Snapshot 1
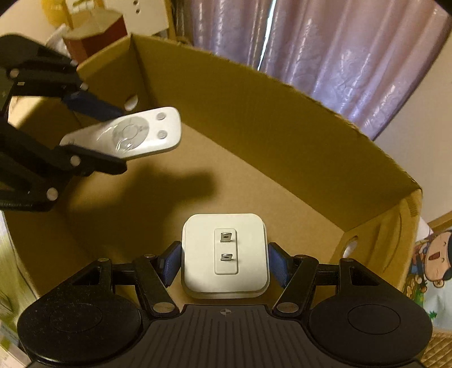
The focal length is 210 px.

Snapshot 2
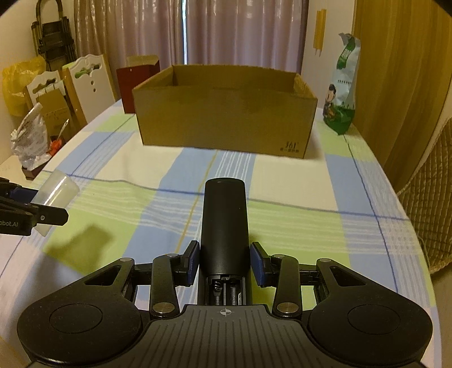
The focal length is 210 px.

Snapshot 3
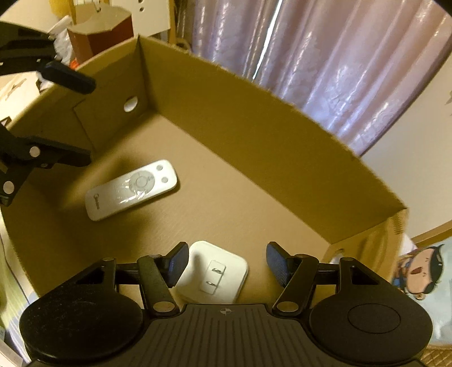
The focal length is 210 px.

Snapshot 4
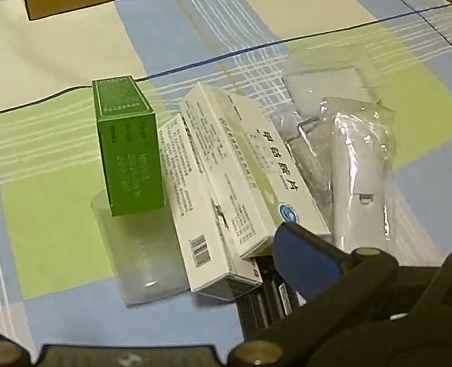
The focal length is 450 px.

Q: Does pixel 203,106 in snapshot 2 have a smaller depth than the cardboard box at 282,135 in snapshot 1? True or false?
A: False.
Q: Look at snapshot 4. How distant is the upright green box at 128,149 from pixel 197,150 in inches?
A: 3 inches.
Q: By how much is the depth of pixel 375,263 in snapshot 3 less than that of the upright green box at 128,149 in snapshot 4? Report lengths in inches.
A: 4 inches.
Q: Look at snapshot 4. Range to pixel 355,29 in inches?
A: 18 inches.
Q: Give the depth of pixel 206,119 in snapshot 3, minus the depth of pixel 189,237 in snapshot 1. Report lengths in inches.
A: 4 inches.
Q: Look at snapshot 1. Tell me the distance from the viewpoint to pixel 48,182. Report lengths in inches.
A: 4 inches.
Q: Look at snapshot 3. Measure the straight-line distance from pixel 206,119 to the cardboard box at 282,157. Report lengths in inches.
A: 4 inches.
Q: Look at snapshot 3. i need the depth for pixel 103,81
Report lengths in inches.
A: 7 inches.
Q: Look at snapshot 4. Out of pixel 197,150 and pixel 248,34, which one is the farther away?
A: Pixel 248,34.
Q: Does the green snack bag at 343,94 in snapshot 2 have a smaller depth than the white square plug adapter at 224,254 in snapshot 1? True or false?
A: False.
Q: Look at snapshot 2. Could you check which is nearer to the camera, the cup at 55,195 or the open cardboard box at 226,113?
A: The cup.
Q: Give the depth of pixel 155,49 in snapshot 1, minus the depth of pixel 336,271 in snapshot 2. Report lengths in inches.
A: 4 inches.
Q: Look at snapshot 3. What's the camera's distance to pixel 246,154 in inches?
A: 9 inches.
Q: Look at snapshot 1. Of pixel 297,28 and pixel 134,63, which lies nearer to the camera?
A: Pixel 134,63.
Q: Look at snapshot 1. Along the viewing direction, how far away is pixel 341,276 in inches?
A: 3 inches.
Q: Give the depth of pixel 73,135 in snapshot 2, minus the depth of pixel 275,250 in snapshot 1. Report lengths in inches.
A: 33 inches.
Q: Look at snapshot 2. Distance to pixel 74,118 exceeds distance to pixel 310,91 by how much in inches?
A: 22 inches.
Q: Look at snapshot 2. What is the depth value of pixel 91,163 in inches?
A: 15 inches.
